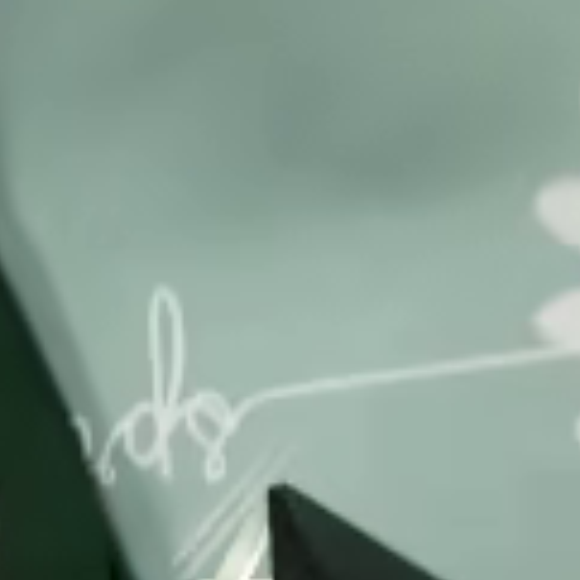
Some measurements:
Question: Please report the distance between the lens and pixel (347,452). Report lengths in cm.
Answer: 23.7

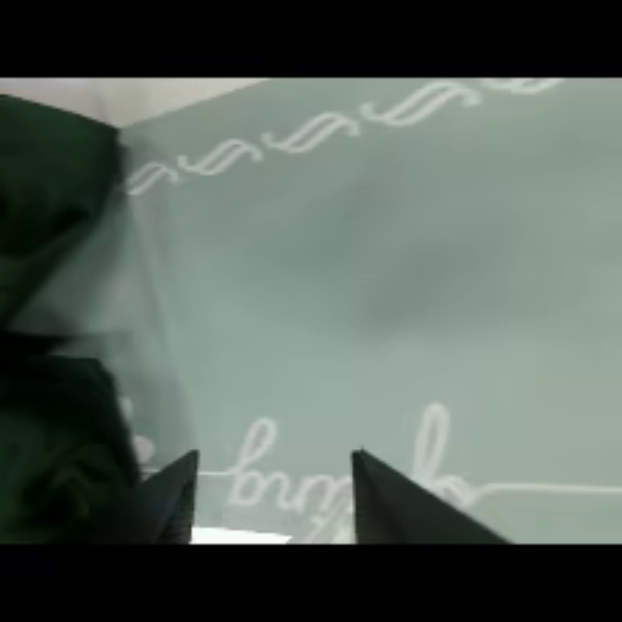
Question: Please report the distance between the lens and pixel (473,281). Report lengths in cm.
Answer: 19.5

